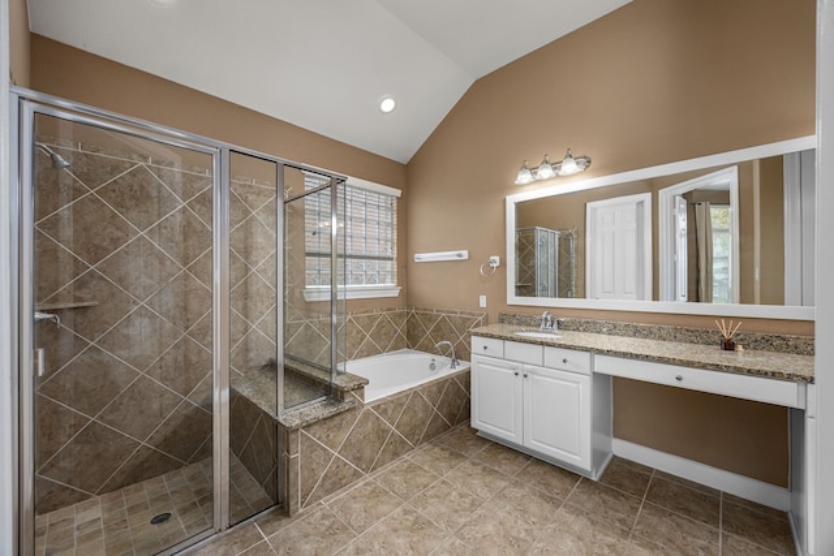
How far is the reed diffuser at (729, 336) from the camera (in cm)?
197.9
